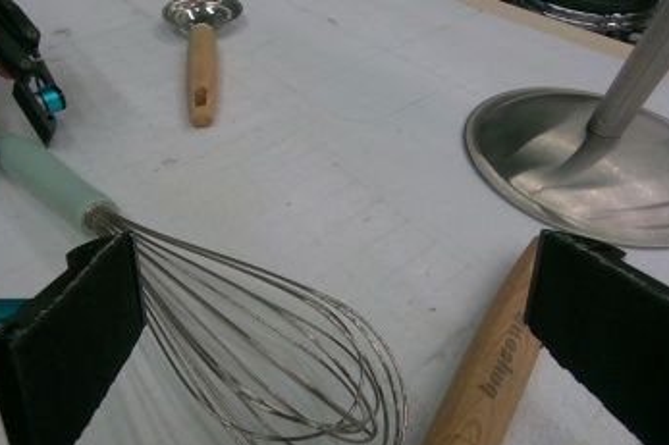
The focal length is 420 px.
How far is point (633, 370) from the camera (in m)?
0.068
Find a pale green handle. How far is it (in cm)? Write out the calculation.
Pixel: (31, 166)
Endpoints: (37, 195), (61, 165)
Size in the image = √((61 - 37)² + (195 - 165)²) = 38 px
True size ≈ 2.1 cm
Depth = focal length · true size / size in the image = 420 · 2.1 / 38 = 23.2 cm
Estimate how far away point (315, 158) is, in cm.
25.9
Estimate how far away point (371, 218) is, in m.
0.225
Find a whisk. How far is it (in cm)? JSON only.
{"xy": [282, 361], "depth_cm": 17.3}
